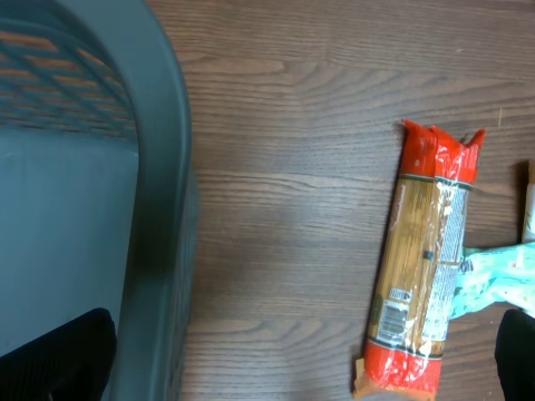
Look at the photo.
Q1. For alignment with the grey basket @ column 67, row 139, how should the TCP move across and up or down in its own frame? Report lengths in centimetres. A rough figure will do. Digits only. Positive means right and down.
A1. (-23, 3)

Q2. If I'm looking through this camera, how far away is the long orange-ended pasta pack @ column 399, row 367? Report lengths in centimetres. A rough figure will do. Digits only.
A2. 38

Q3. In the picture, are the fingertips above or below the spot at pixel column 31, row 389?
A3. above

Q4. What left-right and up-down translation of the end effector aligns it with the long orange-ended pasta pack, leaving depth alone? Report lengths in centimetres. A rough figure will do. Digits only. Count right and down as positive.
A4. (10, 25)

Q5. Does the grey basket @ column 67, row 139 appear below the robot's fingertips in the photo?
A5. no

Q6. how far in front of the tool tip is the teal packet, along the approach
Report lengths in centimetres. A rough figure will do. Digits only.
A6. 24

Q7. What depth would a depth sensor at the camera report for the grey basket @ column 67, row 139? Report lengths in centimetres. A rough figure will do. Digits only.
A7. 36

